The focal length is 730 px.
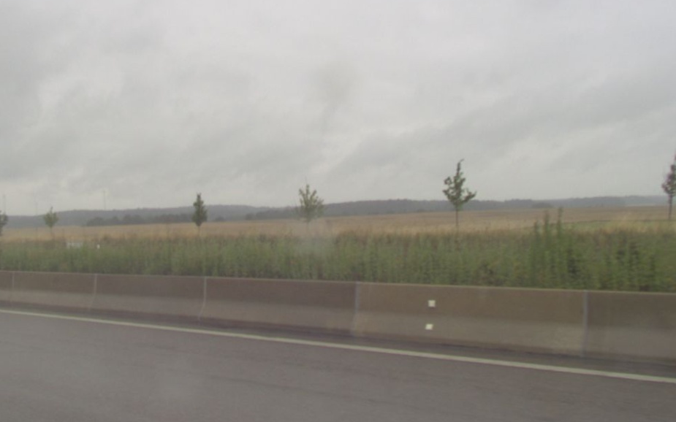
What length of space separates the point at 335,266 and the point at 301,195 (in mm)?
31440

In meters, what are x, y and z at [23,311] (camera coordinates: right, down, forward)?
(-7.77, 2.41, 17.17)

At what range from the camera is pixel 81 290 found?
16.1 meters

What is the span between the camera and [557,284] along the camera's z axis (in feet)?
35.2

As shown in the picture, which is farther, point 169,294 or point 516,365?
point 169,294

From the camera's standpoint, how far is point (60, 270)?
1724 centimetres

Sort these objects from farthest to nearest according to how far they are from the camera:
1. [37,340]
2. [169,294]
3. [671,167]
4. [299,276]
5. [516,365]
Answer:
[671,167]
[169,294]
[299,276]
[37,340]
[516,365]

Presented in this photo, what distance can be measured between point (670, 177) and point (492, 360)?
2569cm

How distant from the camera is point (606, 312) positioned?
977 cm

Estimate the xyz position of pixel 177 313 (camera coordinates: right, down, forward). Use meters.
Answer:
(-3.18, 1.98, 14.12)

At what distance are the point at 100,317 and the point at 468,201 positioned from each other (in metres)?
26.0

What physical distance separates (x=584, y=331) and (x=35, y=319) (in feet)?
34.8

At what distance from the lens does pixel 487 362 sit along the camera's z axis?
1046 centimetres

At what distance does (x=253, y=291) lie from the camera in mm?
13147

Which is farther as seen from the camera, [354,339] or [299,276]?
[299,276]

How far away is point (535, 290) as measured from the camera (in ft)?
35.6

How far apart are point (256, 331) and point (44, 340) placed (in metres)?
3.61

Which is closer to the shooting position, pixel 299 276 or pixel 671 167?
pixel 299 276

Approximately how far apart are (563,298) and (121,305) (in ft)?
30.1

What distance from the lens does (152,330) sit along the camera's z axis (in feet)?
41.9

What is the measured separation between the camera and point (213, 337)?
11.9 meters

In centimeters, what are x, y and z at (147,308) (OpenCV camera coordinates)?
(-393, 195, 1465)

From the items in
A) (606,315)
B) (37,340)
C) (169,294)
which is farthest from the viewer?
(169,294)
